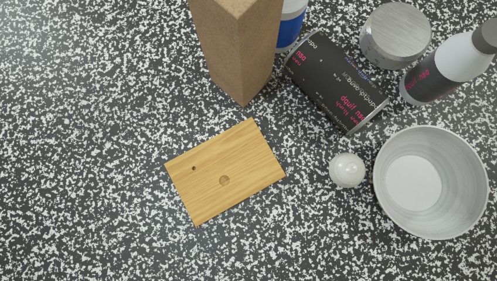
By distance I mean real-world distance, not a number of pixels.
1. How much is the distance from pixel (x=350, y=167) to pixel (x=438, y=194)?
12.9 centimeters.
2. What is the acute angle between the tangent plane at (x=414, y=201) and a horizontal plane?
0 degrees.
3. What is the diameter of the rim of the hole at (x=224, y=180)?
1.3 centimeters.
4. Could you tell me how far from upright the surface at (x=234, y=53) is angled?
0 degrees.
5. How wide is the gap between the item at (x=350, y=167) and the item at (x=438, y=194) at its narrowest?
0.8 centimeters.
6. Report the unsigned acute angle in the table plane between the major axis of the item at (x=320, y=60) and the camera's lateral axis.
49 degrees.
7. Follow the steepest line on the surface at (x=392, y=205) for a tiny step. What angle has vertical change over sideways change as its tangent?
44 degrees.
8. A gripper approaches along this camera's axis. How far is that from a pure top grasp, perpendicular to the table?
12 degrees.
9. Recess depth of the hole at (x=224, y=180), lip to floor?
0.5 centimeters.
